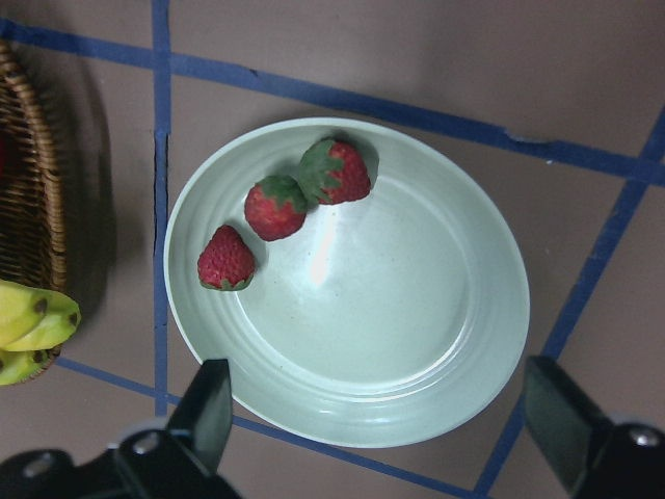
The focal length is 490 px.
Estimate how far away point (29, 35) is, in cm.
25.4
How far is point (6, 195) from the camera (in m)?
0.297
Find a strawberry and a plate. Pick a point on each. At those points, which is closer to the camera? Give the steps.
Strawberry: at (275, 203), depth ≈ 23.6 cm
Plate: at (375, 332), depth ≈ 27.8 cm
Comparison: 23.6 < 27.8
Answer: strawberry
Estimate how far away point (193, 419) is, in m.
0.110
